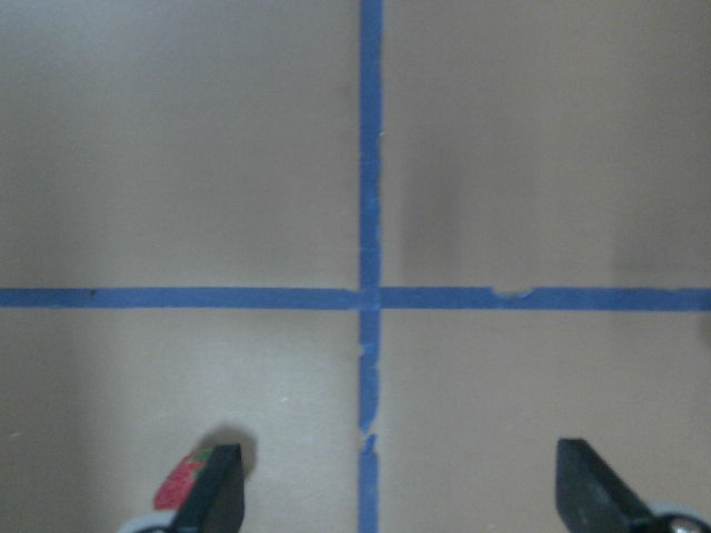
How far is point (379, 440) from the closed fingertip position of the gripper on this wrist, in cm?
8.1

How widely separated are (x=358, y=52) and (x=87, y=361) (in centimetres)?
19.8

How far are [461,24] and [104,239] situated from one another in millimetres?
189

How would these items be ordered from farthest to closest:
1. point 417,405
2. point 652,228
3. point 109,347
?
point 109,347
point 417,405
point 652,228

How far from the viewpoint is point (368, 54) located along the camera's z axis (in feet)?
0.719

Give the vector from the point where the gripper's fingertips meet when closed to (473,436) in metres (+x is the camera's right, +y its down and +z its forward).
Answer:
(0.040, 0.018, 0.071)

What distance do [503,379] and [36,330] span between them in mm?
230

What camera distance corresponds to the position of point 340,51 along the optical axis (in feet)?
0.724

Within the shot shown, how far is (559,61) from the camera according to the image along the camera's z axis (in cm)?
20.8

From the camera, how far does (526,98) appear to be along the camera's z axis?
0.211m

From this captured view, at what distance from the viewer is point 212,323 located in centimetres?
24.5

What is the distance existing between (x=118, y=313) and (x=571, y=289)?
0.210m

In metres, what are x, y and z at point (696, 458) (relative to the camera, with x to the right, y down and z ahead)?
(0.144, 0.081, 0.218)

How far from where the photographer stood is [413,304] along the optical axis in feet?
0.751

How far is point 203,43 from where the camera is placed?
230 mm

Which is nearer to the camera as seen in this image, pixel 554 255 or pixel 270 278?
pixel 554 255

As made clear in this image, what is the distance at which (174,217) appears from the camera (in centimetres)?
24.1

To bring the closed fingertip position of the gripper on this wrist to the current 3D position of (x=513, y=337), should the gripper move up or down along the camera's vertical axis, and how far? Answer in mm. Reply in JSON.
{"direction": "up", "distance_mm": 28}

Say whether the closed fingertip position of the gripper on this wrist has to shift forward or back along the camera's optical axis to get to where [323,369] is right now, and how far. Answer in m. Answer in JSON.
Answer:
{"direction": "forward", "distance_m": 0.078}

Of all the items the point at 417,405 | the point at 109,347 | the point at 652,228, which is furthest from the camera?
the point at 109,347

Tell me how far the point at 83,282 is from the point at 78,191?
0.044 metres

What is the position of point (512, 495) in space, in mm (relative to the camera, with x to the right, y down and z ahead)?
(70, 103, 232)

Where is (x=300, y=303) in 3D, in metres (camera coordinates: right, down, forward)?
(-0.026, 0.016, 0.237)

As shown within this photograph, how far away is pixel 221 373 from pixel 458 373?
11.1 cm

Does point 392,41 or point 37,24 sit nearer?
point 392,41

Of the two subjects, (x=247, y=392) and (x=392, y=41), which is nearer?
(x=392, y=41)

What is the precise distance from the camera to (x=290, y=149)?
0.229 meters
